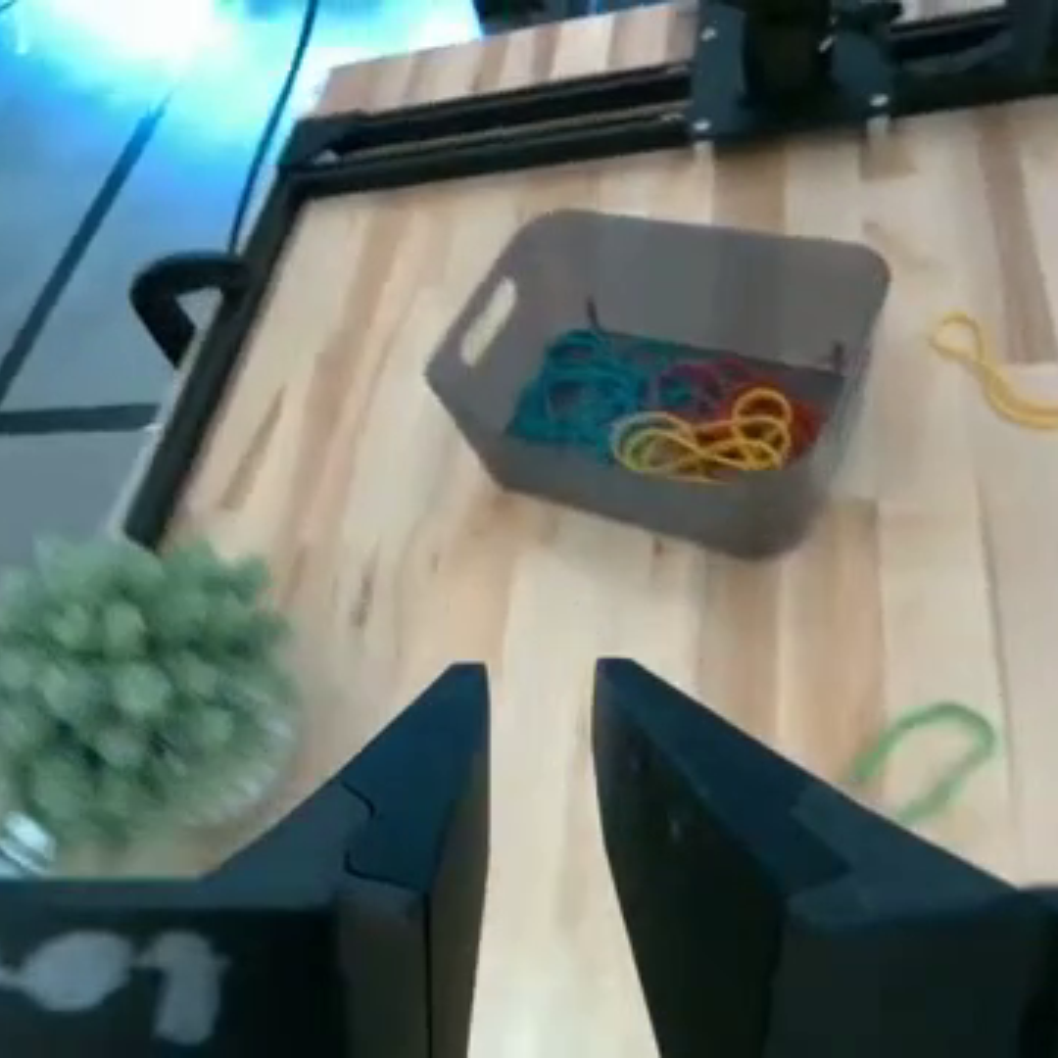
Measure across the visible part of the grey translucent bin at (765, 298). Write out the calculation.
True size ≈ 15.5 cm
Edges: (606, 514), (691, 224)
Apparent size = √((691 - 606)² + (514 - 224)²) = 302 px
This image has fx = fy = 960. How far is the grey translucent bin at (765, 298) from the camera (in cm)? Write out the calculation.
Depth = focal length · true size / apparent size = 960 · 15.5 / 302 = 49.3 cm
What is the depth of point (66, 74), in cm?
304.0
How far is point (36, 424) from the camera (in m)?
2.04
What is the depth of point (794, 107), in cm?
60.1
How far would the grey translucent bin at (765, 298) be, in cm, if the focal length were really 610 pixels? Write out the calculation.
Depth = focal length · true size / apparent size = 610 · 15.5 / 302 = 31.3 cm
